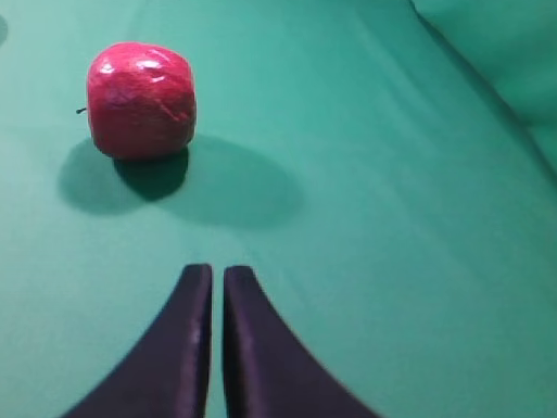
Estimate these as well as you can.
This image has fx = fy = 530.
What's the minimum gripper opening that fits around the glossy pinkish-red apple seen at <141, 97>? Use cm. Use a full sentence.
The glossy pinkish-red apple seen at <141, 97> is roughly 6.7 cm across.
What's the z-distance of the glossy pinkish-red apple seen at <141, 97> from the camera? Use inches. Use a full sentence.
In camera coordinates, the glossy pinkish-red apple seen at <141, 97> has a depth of 12.8 in.
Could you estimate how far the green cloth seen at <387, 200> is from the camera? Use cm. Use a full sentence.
The depth of the green cloth seen at <387, 200> is 35.6 cm.
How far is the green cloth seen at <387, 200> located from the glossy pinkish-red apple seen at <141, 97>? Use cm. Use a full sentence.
The Euclidean distance from the green cloth seen at <387, 200> to the glossy pinkish-red apple seen at <141, 97> measures 17.4 cm.
